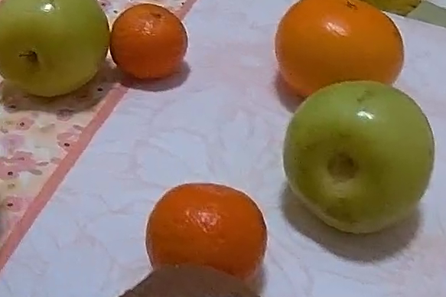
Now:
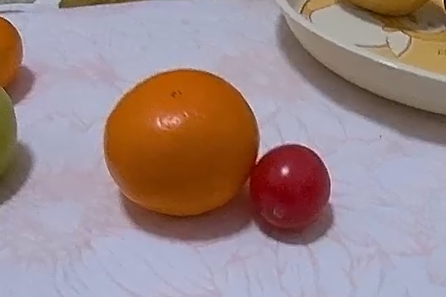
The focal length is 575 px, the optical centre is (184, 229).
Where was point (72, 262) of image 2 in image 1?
out of view
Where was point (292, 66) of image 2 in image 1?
out of view
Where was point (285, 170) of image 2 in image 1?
out of view
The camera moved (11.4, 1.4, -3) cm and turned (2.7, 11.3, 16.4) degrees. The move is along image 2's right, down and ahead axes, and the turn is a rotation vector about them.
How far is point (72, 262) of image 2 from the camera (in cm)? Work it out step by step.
In image 1: out of view, so can't triangulate
Depth by eye ~ 21.5 cm
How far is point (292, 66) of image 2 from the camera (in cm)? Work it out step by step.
In image 1: out of view, so can't triangulate
Depth by eye ~ 30.3 cm
